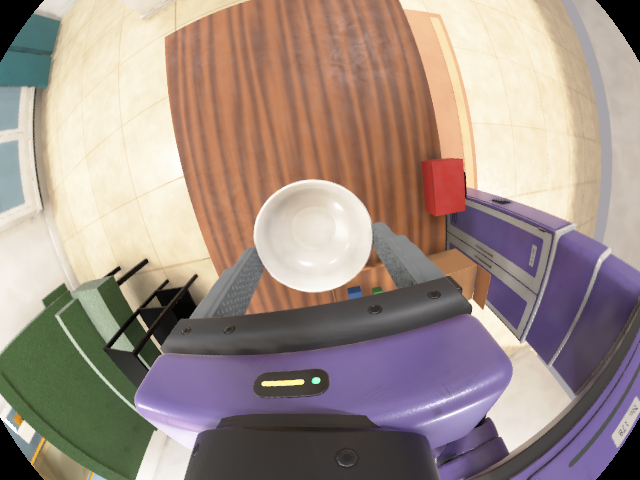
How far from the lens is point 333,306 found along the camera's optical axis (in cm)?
7.2

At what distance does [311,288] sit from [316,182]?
0.10 meters

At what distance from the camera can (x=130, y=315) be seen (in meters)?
1.08

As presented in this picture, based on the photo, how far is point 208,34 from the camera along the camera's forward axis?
360mm

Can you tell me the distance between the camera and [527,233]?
1.748ft

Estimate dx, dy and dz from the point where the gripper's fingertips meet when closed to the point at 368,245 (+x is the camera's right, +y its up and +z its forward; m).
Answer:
(0.045, 0.002, -0.001)

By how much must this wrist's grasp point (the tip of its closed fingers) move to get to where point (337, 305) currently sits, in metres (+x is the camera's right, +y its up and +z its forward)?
(0.010, -0.015, -0.113)

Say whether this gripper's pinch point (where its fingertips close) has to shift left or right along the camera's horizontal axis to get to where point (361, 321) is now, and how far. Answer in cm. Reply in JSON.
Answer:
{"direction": "right", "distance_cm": 1.6}

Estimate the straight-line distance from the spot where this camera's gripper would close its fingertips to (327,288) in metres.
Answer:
0.04

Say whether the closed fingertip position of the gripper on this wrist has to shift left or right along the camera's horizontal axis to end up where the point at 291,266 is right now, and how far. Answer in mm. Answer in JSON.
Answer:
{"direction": "left", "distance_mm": 24}

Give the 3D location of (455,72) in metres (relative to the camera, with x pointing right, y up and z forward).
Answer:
(0.925, 1.144, 0.994)

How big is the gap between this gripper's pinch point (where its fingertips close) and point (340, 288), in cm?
47.2

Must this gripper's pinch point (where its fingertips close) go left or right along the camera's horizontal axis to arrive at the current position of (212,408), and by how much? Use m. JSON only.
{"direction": "left", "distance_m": 0.022}

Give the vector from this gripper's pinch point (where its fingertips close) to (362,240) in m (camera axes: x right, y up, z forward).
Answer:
(0.042, 0.007, 0.008)

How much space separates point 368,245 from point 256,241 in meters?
0.09

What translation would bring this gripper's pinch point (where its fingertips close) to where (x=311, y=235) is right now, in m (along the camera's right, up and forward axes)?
(-0.004, 0.011, 0.028)

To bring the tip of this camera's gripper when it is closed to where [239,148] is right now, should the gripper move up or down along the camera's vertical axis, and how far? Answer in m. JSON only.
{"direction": "up", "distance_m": 0.234}

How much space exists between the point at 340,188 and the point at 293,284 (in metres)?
0.10

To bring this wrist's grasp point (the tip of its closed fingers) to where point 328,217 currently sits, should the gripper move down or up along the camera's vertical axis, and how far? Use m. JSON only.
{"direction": "up", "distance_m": 0.028}

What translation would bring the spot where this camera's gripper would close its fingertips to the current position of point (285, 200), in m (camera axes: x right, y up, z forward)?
(-0.026, 0.042, 0.005)
